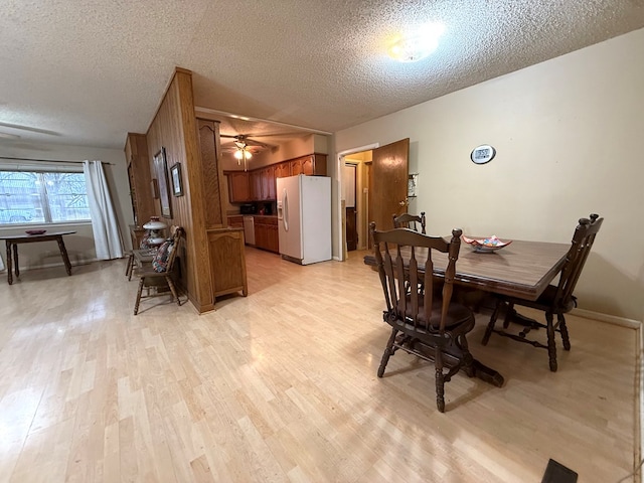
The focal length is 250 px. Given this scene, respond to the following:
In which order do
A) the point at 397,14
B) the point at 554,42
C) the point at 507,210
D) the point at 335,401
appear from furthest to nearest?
the point at 507,210, the point at 554,42, the point at 397,14, the point at 335,401

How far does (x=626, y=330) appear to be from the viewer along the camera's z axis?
2.15 m

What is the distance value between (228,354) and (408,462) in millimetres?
1374

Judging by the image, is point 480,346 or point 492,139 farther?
point 492,139

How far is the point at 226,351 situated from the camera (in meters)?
1.99

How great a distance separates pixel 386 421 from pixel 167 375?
1.44m

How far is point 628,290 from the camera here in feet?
7.24

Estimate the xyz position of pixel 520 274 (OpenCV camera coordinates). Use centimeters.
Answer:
(102, 17, 131)

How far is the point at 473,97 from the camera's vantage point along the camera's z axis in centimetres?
292

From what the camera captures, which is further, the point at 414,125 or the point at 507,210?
the point at 414,125

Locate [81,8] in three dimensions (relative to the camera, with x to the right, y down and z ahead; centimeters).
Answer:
(-152, -147, 160)

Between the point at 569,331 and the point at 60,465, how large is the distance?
343 cm

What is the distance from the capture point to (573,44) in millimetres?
2176

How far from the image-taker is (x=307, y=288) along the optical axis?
3.44m

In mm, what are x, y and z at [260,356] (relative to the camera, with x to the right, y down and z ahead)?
(-465, 866, 1914)

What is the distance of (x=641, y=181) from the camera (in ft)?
6.85

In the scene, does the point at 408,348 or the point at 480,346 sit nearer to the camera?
the point at 408,348

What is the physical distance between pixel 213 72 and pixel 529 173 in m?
3.32

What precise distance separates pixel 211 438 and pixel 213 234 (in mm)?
2023

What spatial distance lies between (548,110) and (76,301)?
5.60 meters

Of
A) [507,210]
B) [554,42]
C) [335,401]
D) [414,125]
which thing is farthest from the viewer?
[414,125]

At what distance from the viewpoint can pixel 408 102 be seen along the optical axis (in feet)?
11.0

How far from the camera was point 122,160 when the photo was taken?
5.63 m
